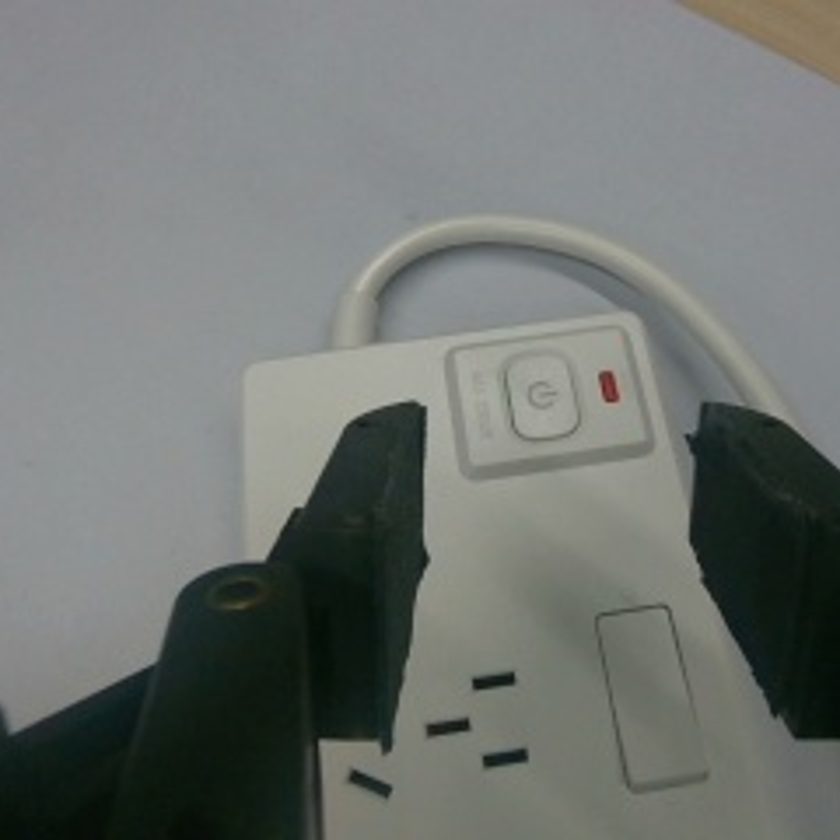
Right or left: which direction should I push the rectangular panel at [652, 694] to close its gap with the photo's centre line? left
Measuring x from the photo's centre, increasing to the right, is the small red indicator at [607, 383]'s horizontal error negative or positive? positive
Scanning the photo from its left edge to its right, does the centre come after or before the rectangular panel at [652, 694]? before
